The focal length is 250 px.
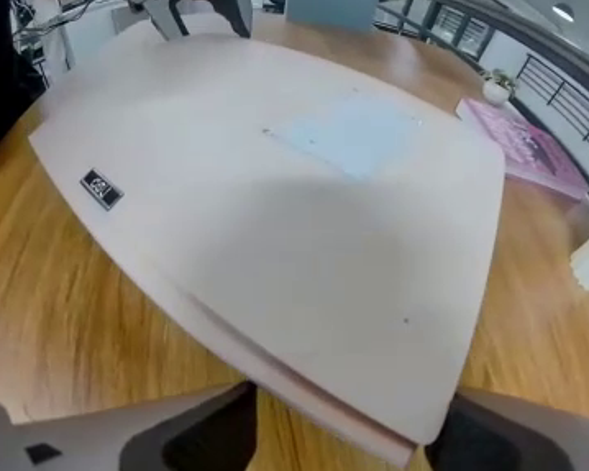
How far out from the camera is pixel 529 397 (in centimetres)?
11.0

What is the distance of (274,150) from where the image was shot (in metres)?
0.111

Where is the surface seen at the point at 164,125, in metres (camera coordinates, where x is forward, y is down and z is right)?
(0.122, -0.057, -0.068)

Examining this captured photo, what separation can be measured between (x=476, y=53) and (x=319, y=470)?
27.764ft

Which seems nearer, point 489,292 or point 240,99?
point 240,99

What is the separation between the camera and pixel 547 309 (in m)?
0.152

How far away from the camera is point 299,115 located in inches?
4.90

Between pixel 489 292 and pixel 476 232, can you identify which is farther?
pixel 489 292

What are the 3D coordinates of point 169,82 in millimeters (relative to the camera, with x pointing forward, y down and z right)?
(145, -98, -83)

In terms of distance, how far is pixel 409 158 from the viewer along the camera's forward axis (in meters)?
0.110

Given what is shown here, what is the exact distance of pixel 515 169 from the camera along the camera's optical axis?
0.242m

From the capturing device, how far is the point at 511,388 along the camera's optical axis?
116mm

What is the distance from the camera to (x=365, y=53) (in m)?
0.456

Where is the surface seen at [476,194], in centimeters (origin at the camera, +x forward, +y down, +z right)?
(10.0, -2.2, 8.7)

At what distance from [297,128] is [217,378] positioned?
13.9cm

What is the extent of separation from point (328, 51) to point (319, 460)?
23.26 inches

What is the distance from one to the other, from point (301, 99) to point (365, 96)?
0.041m

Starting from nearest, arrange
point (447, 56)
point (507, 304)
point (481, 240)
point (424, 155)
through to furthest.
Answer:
1. point (481, 240)
2. point (424, 155)
3. point (507, 304)
4. point (447, 56)

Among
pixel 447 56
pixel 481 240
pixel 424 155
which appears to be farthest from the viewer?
pixel 447 56

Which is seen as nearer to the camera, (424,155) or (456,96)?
(424,155)

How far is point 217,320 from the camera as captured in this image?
7.3cm

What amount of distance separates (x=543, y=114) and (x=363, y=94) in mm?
7857

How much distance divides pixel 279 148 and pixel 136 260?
7.4 cm
